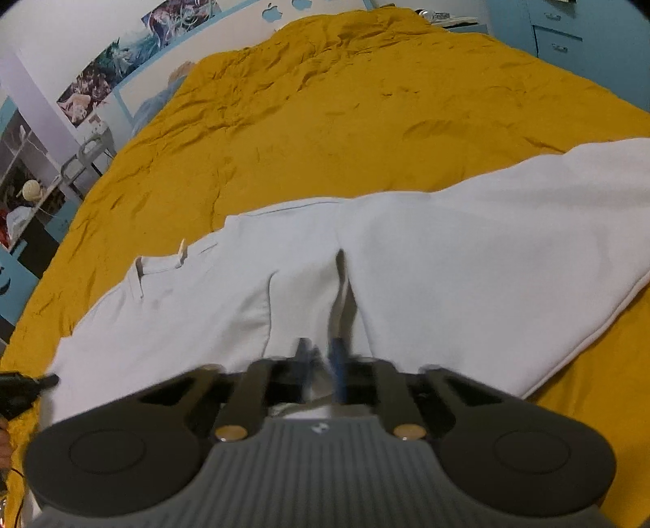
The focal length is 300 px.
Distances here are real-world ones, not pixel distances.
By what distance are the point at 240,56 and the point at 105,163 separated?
118.8 centimetres

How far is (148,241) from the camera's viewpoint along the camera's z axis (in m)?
0.438

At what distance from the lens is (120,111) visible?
4.735 ft

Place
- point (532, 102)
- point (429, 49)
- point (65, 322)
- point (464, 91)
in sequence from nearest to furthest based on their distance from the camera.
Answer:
point (532, 102) → point (464, 91) → point (65, 322) → point (429, 49)

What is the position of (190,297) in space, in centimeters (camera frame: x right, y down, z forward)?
(-13.0, 2.4, 28.0)

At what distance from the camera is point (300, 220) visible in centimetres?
27.6

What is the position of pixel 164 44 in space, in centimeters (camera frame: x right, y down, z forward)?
(-92.1, -134.1, 121.2)

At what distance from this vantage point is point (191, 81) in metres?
1.071

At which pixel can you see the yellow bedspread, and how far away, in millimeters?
[325,106], 478 millimeters

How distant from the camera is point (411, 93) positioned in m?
0.376

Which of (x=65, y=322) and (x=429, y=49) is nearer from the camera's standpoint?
(x=65, y=322)

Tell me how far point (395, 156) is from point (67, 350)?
0.532 meters

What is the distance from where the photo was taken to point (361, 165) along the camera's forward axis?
295 mm

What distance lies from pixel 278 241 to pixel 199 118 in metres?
1.012

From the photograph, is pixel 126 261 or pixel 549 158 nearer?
pixel 549 158

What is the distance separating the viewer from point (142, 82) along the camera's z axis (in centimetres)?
133.6

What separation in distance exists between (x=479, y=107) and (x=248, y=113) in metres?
0.618

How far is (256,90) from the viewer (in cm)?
91.1
